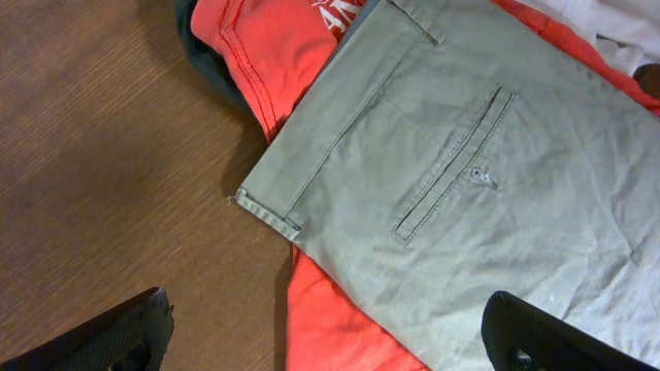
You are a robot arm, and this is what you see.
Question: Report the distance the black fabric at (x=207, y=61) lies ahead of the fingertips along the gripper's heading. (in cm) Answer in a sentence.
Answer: The forward offset of the black fabric at (x=207, y=61) from the gripper's fingertips along the gripper's pointing direction is 15.4 centimetres.

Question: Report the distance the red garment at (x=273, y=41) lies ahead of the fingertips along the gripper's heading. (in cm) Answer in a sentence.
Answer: The forward offset of the red garment at (x=273, y=41) from the gripper's fingertips along the gripper's pointing direction is 16.0 centimetres.

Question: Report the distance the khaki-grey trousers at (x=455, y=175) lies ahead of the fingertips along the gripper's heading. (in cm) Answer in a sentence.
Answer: The forward offset of the khaki-grey trousers at (x=455, y=175) from the gripper's fingertips along the gripper's pointing direction is 14.8 centimetres.

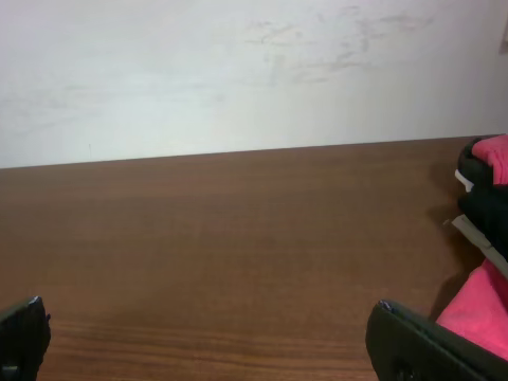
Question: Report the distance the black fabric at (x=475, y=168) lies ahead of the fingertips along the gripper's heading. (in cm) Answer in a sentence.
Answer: The forward offset of the black fabric at (x=475, y=168) from the gripper's fingertips along the gripper's pointing direction is 29.4 centimetres.

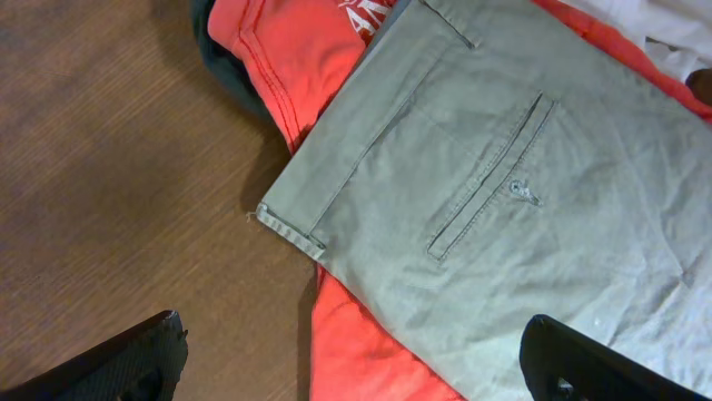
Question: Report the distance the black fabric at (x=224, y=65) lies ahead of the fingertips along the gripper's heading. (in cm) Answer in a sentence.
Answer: The forward offset of the black fabric at (x=224, y=65) from the gripper's fingertips along the gripper's pointing direction is 15.5 centimetres.

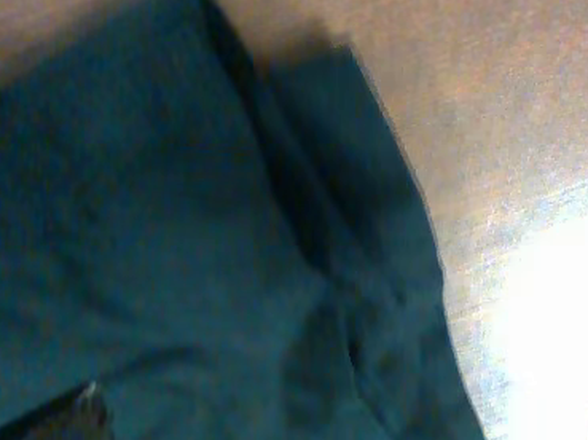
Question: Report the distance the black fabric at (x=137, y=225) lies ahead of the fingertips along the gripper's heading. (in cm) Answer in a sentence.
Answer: The forward offset of the black fabric at (x=137, y=225) from the gripper's fingertips along the gripper's pointing direction is 7.3 centimetres.

